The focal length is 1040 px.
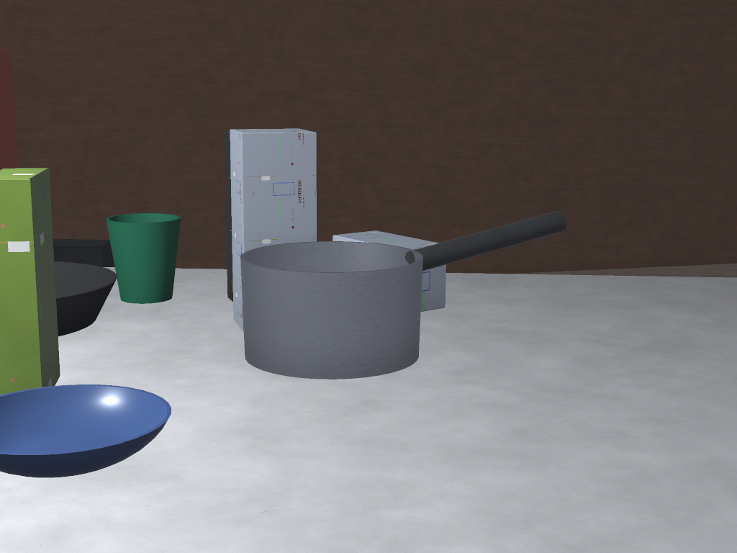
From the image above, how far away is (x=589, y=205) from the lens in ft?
16.096

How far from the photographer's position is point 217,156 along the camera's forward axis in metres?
4.417

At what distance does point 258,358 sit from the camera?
935 millimetres

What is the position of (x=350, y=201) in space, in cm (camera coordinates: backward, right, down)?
(-460.4, -7.8, -33.0)

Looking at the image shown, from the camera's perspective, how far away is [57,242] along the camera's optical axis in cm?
265.5

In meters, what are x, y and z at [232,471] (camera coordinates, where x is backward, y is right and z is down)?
(-0.696, -0.091, 0.130)

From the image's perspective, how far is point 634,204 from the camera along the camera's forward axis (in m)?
4.967

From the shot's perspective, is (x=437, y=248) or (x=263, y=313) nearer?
(x=263, y=313)

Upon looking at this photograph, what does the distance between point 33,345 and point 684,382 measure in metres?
0.545

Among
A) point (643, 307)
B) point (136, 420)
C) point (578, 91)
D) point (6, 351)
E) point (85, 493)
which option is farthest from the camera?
point (578, 91)

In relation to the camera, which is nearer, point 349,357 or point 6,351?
point 6,351

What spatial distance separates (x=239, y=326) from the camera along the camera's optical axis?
108.8cm

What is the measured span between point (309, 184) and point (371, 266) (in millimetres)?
103

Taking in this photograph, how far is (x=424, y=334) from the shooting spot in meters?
1.065

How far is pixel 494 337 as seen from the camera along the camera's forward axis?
1.055m

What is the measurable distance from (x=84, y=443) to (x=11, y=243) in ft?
0.560
